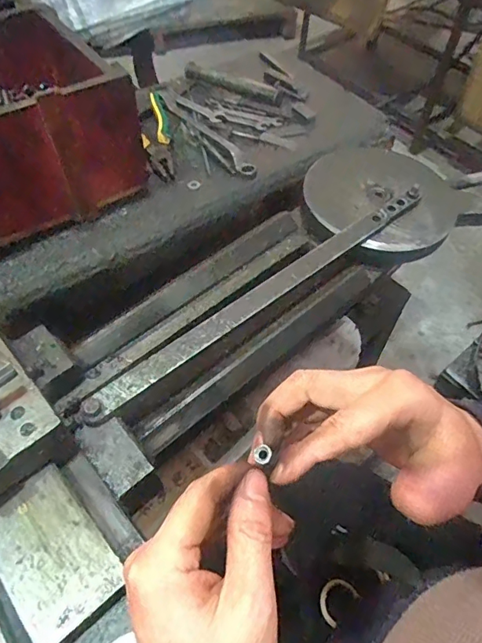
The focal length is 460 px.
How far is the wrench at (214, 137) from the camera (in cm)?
69.1
